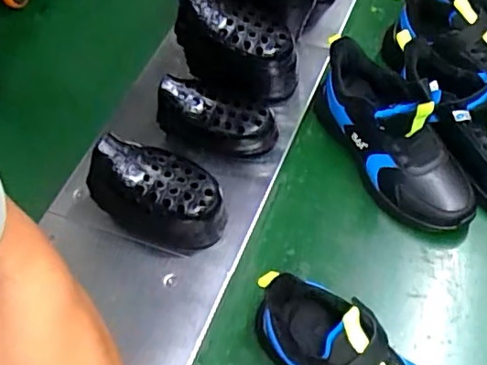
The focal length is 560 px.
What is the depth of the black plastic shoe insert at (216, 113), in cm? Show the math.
Edge pixels: (157, 96), (276, 143)
True size across the view ≈ 15.4 cm
Size in pixels = √((276 − 157)² + (143 − 96)²) = 128 px
Depth = focal length × true size / size in pixels = 560 × 15.4 / 128 = 67.4 cm
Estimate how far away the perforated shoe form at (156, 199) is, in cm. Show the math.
Edge pixels: (89, 168), (226, 221)
True size across the view ≈ 16.0 cm
Size in pixels = √((226 − 89)² + (221 − 168)²) = 147 px
Depth = focal length × true size / size in pixels = 560 × 16.0 / 147 = 61.0 cm
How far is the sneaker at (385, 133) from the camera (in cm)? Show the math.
Edge pixels: (332, 38), (462, 226)
True size across the view ≈ 27.0 cm
Size in pixels = √((462 − 332)² + (226 − 38)²) = 229 px
Depth = focal length × true size / size in pixels = 560 × 27.0 / 229 = 66.0 cm
